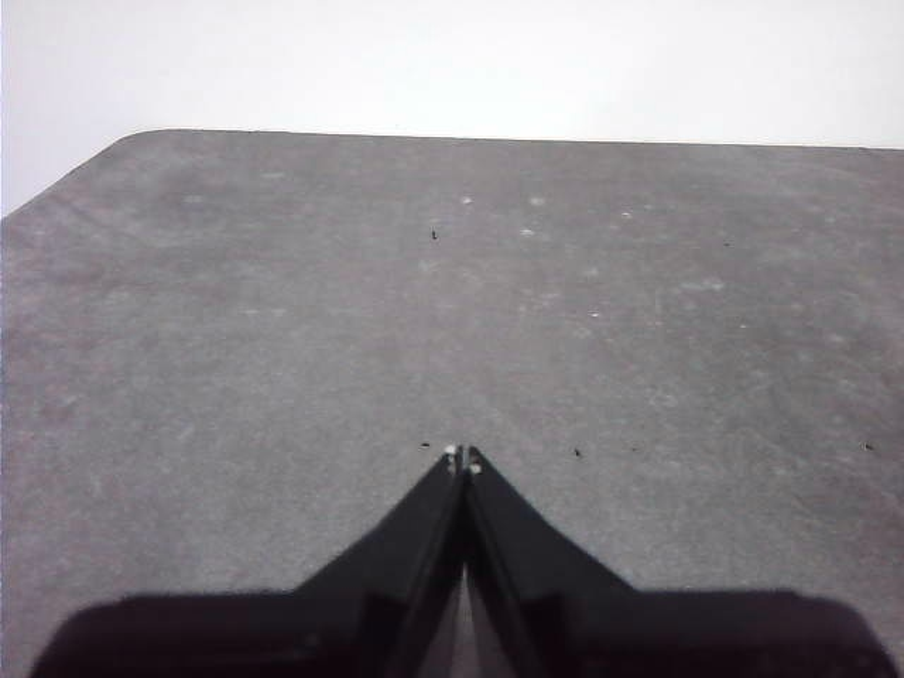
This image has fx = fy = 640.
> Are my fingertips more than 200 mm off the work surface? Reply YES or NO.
NO
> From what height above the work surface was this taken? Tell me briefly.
It's 214 mm up.
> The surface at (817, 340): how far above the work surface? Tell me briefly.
Its height is 0 mm.
